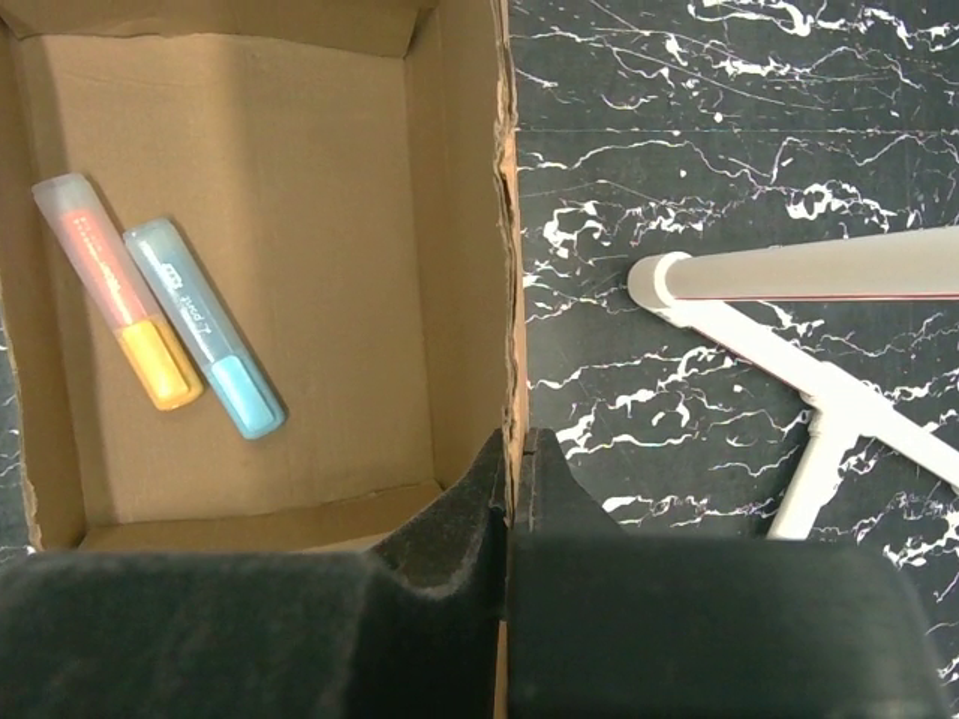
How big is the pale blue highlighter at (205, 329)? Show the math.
Physical size ≈ 11.6 cm
Endpoints: (144, 225), (266, 433)
Size in pixels = √((266 − 144)² + (433 − 225)²) = 241 px
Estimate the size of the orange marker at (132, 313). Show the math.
Physical size ≈ 11.7 cm
Endpoints: (55, 179), (184, 403)
Size in pixels = √((184 − 55)² + (403 − 179)²) = 258 px
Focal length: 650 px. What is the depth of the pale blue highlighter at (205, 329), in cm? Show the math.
Depth = focal length × physical size / size in pixels = 650 × 11.6 / 241 = 31.3 cm
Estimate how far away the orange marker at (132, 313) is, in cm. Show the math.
Depth = focal length × physical size / size in pixels = 650 × 11.7 / 258 = 29.5 cm
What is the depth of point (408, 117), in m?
0.348
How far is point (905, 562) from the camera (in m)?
0.545
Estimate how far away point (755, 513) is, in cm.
48.2
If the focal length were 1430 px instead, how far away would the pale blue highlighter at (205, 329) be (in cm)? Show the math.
Depth = focal length × physical size / size in pixels = 1430 × 11.6 / 241 = 68.8 cm
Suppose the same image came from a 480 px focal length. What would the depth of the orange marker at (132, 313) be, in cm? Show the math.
Depth = focal length × physical size / size in pixels = 480 × 11.7 / 258 = 21.8 cm
